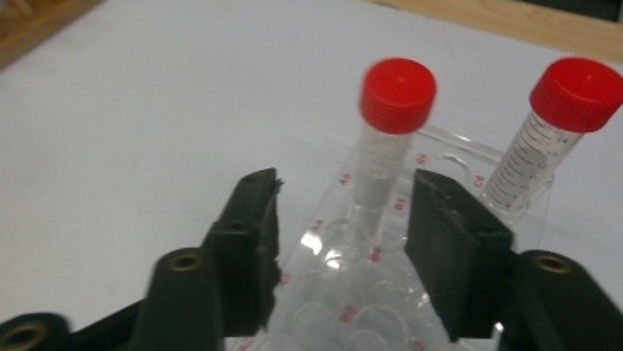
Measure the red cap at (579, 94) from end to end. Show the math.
Actual size: about 1.9 cm
Edges: (545, 72), (609, 115)
Size in the image = sqrt((609 - 545)^2 + (115 - 72)^2) = 77 px
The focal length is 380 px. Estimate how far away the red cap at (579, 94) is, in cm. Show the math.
Distance from the camera = focal length * actual size / size in the image = 380 * 1.9 / 77 = 9.4 cm
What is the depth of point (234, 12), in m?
0.342
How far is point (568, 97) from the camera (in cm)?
9.8
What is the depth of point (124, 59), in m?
0.307
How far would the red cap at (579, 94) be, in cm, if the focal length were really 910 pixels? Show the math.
Distance from the camera = focal length * actual size / size in the image = 910 * 1.9 / 77 = 22.5 cm
